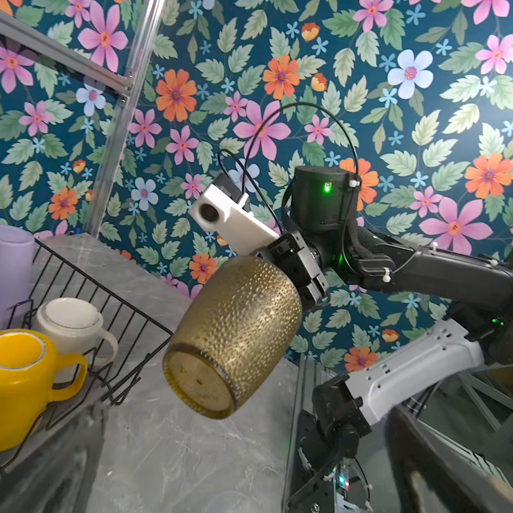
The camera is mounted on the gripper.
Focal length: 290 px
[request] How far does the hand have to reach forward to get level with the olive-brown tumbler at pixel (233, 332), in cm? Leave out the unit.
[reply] 6.5
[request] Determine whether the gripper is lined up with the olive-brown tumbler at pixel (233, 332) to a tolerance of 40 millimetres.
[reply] Yes
